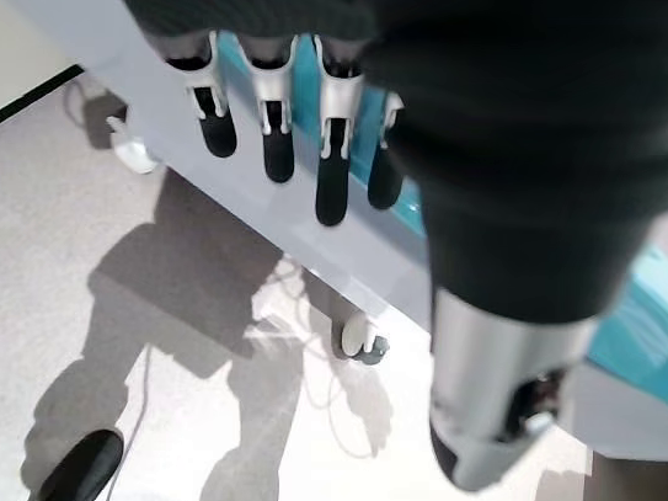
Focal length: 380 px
> How far away from the viewer does the point at x=144, y=411 sit, in inches? No need to be exact.
Roughly 20 inches
> Depth to the point at x=384, y=396, please. Report lengths in inches. No need to be exact.
Roughly 28 inches
> How far off is the point at x=149, y=344 from whoever took this picture, in inches? No need to be exact.
Roughly 22 inches
> Where along the depth axis is the point at x=48, y=219, counting from the camera, in inches? No need to be exact.
Roughly 22 inches
> Where along the depth axis is the point at x=133, y=239, counting from the camera, in inches? No need to be exact.
Roughly 24 inches
> So how far is the point at x=384, y=396 from the point at x=48, y=219, in inches? No need to be exact.
Roughly 25 inches
> Depth to the point at x=41, y=111, please. Report lengths in inches. No need to be exact.
Roughly 24 inches
> So how far away from us is the point at x=49, y=234 in this picture, in inches? No need to be exact.
Roughly 22 inches
